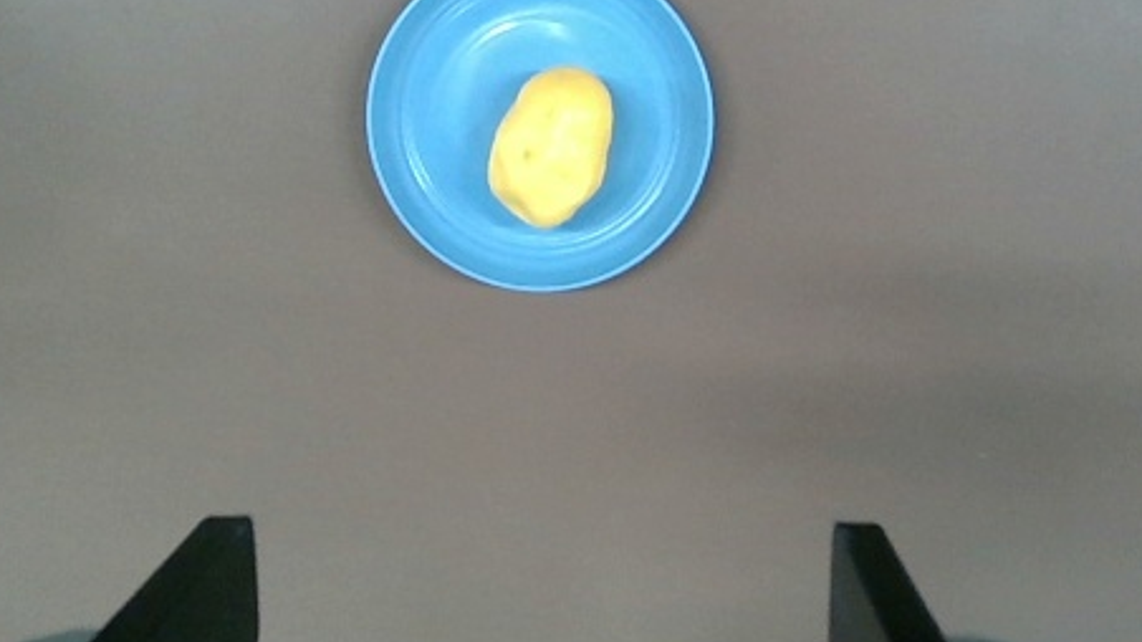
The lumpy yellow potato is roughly 7 cm across.
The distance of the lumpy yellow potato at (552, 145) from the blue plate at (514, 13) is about 9 cm.
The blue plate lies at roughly 57 cm from the camera.
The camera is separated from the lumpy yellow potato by 54 cm.
